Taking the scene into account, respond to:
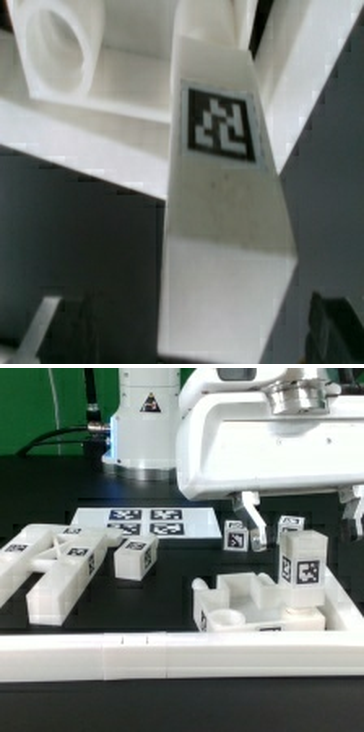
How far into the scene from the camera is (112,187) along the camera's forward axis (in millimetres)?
199

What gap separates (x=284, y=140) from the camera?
5.32 inches

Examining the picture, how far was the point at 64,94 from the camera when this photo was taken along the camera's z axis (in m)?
0.125

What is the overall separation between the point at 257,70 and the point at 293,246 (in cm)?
9.3

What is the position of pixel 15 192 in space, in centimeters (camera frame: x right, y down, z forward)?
(-13.4, 0.6, 20.4)

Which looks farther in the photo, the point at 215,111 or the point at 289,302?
the point at 289,302

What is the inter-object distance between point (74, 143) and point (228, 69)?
0.089m

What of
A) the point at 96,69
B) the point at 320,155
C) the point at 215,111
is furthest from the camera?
the point at 320,155

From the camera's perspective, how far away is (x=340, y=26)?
0.349 ft

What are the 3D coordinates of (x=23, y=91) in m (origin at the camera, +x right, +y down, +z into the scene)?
(-0.083, -0.025, 0.133)

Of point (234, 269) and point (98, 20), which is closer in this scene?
point (234, 269)

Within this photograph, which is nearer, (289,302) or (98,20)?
(98,20)

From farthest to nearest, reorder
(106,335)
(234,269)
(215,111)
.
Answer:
(106,335)
(215,111)
(234,269)

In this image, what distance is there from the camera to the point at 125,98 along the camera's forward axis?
12.9 centimetres

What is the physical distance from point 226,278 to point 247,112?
0.115ft

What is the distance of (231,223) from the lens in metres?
0.061

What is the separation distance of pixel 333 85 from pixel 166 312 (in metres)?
0.136

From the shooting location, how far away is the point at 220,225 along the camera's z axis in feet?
0.198

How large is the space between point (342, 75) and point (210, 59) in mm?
99

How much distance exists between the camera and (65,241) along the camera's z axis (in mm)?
233

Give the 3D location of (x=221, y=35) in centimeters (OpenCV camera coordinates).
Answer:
(1.6, -3.4, 10.8)

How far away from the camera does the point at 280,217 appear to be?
6.4 cm

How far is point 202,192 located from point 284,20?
80 millimetres
